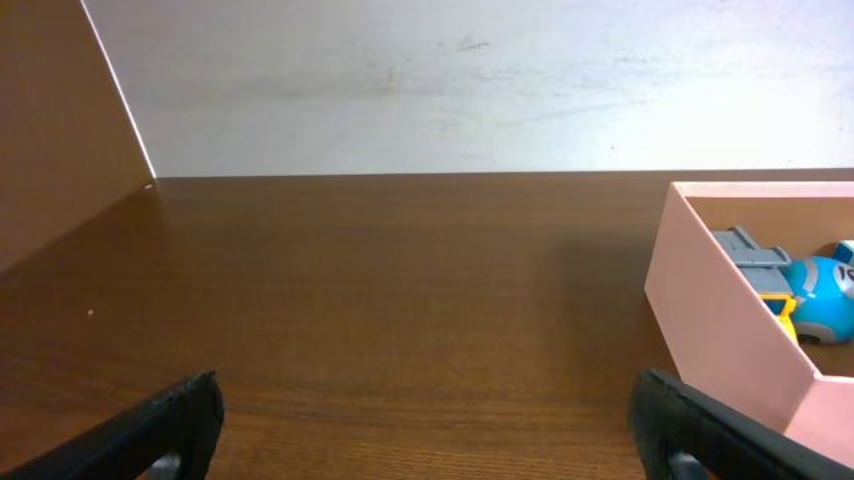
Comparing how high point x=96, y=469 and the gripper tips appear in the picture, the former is lower.
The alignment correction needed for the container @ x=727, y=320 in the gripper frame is 16.1 cm to the right and 6.7 cm down.
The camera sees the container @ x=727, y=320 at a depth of 23.0 cm.
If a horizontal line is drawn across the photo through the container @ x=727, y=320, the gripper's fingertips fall below it.
